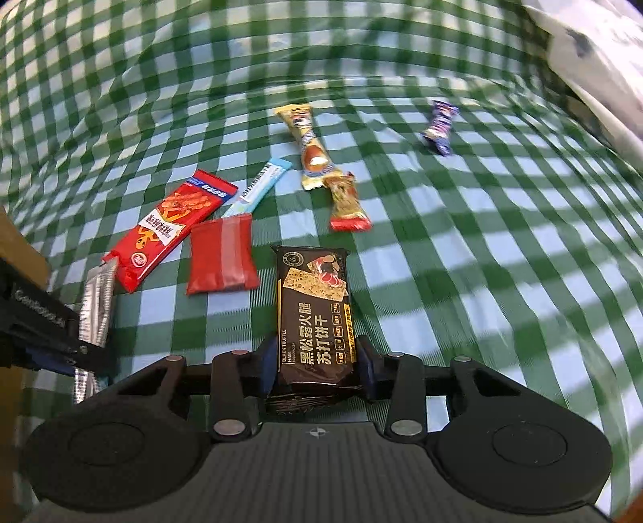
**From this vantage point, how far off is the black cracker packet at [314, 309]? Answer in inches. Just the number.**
5.9

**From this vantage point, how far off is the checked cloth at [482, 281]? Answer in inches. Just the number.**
7.6

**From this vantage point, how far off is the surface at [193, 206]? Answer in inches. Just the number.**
10.3

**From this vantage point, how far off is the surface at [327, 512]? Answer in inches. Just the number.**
1.4

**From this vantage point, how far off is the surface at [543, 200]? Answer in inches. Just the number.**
9.8

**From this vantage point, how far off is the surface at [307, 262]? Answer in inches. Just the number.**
6.9

